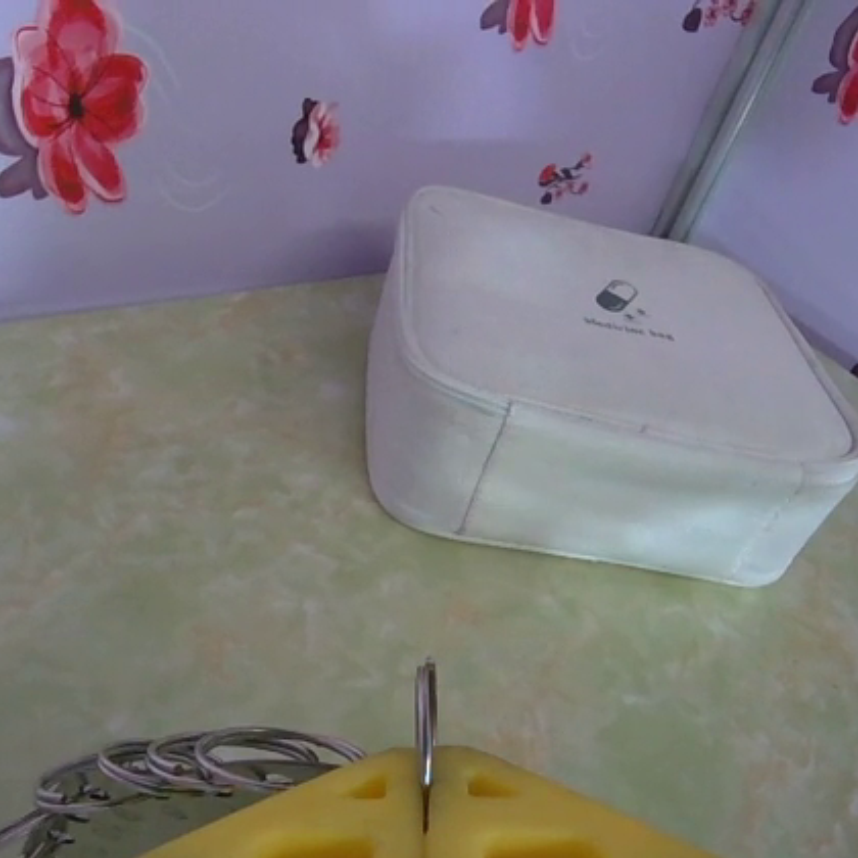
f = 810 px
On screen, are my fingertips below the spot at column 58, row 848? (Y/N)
N
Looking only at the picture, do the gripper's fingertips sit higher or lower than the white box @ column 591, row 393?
lower
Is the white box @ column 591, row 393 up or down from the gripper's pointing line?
down
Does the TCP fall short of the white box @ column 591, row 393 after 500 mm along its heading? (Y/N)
N
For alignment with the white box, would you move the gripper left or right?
right
